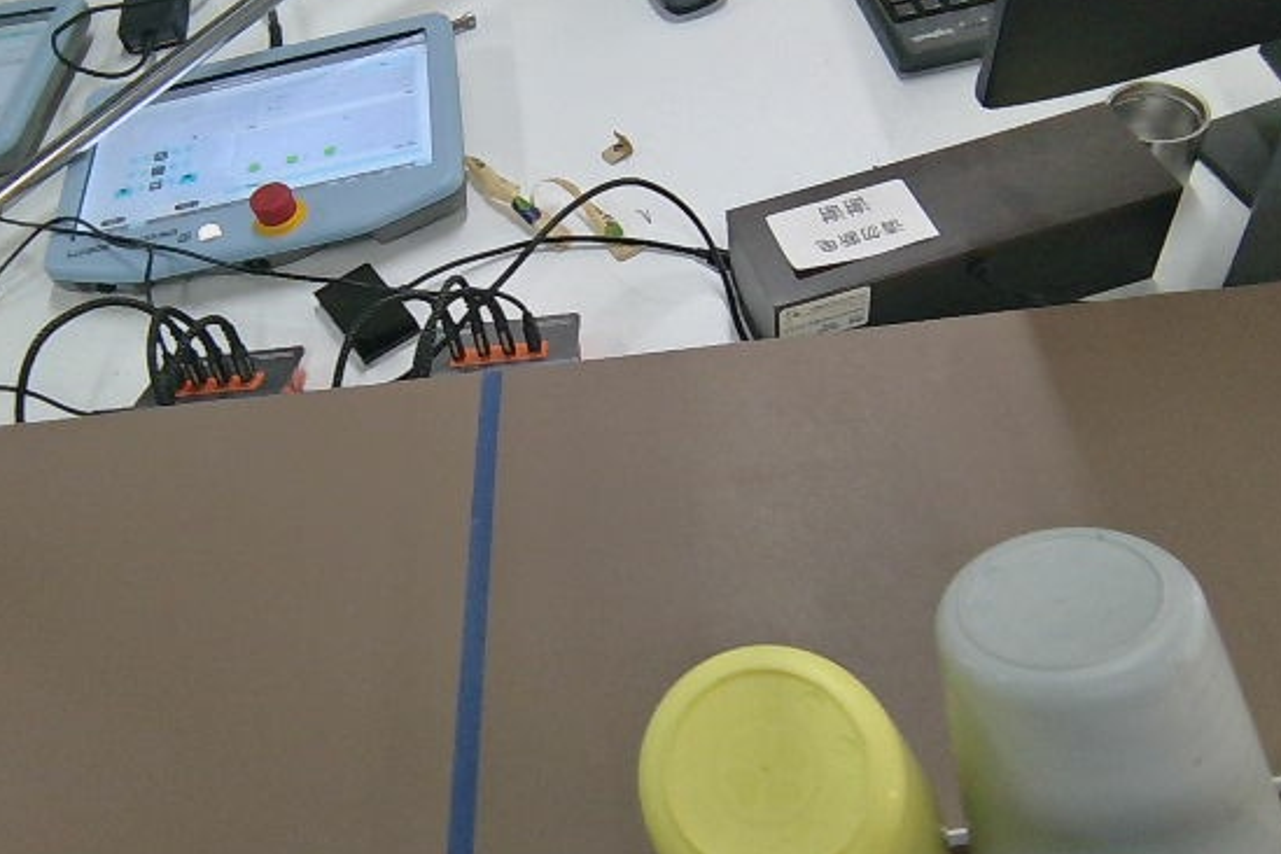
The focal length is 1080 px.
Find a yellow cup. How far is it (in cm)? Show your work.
Pixel: (785, 796)
Opposite edges: (645, 814), (921, 768)
Size in the image = √((921 − 645)² + (814 − 768)²) = 280 px
Physical size ≈ 6.0 cm
Depth = focal length × physical size ÷ size in the image = 1080 × 6.0 ÷ 280 = 23.1 cm
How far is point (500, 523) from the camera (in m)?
0.466
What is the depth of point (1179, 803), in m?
0.229
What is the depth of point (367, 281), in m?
0.703
